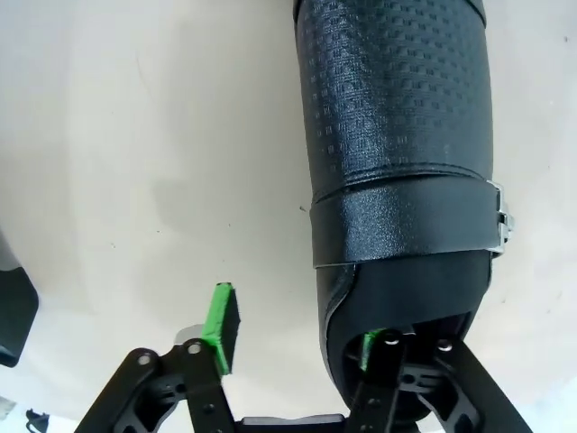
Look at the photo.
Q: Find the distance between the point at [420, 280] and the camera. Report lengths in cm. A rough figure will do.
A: roughly 9 centimetres
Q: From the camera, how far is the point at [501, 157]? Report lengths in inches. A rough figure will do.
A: roughly 6 inches
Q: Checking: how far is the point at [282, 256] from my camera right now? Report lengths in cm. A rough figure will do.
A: roughly 20 centimetres
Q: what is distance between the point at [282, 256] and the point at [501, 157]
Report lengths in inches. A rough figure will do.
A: roughly 6 inches
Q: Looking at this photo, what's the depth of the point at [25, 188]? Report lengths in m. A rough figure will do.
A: roughly 0.17 metres
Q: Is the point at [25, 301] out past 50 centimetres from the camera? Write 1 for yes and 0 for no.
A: 0
